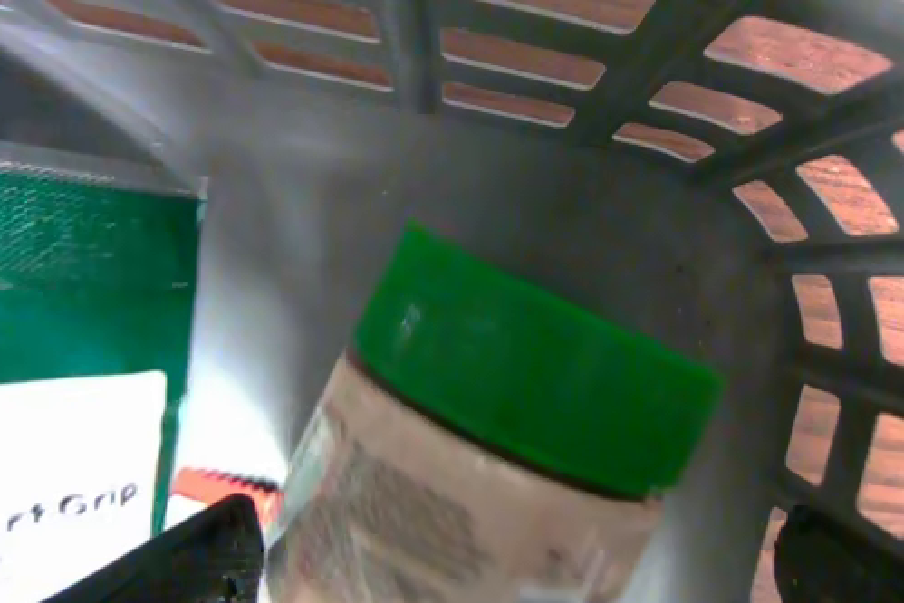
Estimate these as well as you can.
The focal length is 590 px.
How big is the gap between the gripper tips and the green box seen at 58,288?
About 0.103 m straight-line.
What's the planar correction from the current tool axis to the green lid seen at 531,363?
Go 0.002 m to the right and 0.029 m up.
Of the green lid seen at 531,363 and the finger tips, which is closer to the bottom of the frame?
The finger tips are closer to the bottom edge than the green lid seen at 531,363.
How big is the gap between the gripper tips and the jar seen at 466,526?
About 0.012 m straight-line.
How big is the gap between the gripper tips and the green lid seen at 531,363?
About 0.030 m straight-line.
